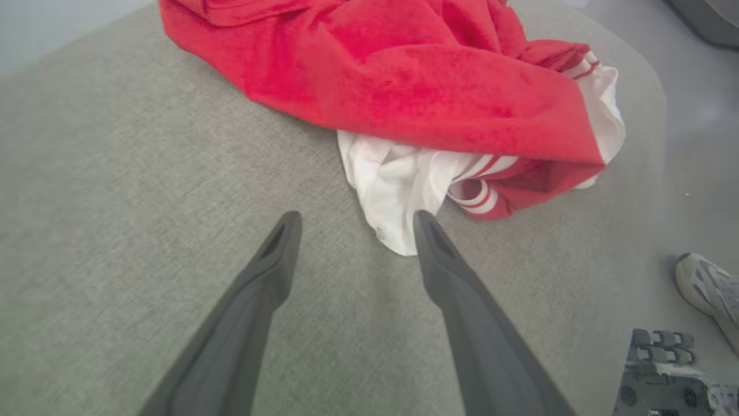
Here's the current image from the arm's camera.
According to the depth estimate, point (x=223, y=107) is 8 inches from the camera.
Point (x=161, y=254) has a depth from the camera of 6 inches.
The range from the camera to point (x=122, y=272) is 5 inches.
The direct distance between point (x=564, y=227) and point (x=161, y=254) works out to 10 inches.
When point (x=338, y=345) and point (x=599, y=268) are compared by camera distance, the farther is point (x=599, y=268).
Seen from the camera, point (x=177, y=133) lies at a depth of 7 inches.
